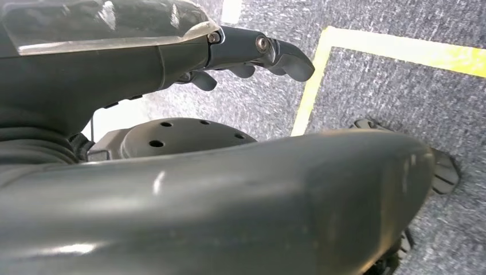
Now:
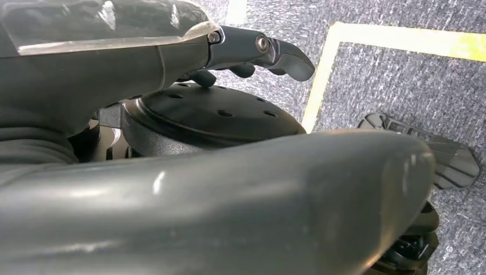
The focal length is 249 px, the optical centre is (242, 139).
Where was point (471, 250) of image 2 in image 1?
[450, 253]
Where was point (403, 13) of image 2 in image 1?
[393, 21]
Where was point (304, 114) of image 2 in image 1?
[296, 116]
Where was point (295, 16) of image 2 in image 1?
[288, 18]
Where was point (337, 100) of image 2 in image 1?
[328, 104]
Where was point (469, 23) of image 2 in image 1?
[454, 35]
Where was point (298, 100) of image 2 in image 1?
[291, 102]
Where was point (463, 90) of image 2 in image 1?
[446, 100]
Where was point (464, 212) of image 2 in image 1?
[444, 217]
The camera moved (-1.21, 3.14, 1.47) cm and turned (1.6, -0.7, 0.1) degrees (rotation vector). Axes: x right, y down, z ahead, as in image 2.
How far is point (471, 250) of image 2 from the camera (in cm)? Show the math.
Same point in image 1: (450, 253)
Lens distortion: small
Corrected for the turn = (450, 253) rotated by (-1.6, 0.7, -0.1) degrees = (458, 262)
Disparity in x = 458 - 471 = -13 px
Pixels from centre = 458 - 242 = 216 px
Depth = (focal length * move right - pixels from centre * move ahead) / disparity = (249 * (-1.21) - 216 * 1.47) / (-13) = (-301.29 - 317.52) / (-13) = -618.81 / (-13) = 47.6 cm
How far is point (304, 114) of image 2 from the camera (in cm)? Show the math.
Same point in image 1: (296, 116)
Lens distortion: small
Corrected for the turn = (296, 116) rotated by (-1.6, 0.7, -0.1) degrees = (299, 123)
Disparity in y = 123 - 114 = 9 px, too small to triangulate
Depth ~ 91.5 cm
